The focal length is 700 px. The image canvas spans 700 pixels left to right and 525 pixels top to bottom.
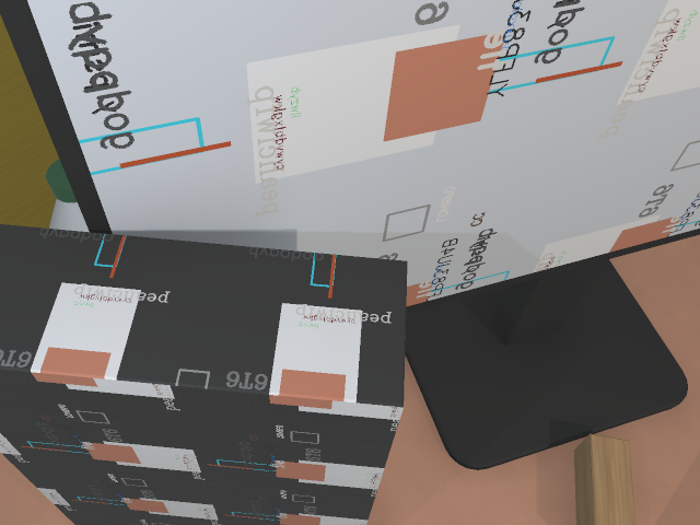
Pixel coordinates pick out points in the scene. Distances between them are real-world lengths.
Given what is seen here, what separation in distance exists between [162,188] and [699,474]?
0.487 meters

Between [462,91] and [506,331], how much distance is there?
0.324m

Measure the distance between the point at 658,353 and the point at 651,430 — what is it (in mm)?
69

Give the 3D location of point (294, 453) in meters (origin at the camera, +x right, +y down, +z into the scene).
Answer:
(-0.025, 0.085, 0.309)

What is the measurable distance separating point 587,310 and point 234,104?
454 mm

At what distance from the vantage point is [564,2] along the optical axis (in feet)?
0.937

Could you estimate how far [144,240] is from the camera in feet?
0.964

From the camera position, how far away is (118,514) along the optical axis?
424 mm

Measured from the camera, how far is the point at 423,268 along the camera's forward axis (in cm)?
42.5

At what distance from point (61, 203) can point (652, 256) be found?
532 millimetres

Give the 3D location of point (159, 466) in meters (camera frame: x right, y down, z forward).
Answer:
(-0.094, 0.100, 0.339)

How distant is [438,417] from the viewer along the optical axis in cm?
56.2

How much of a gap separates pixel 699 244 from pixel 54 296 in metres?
0.621

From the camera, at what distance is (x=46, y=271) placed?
282mm

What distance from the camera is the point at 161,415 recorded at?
283mm

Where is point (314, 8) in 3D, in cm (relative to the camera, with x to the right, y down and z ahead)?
(-1.3, -9.0, 24.6)

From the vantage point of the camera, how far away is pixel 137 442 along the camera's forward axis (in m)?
0.313

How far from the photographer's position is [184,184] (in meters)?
0.296
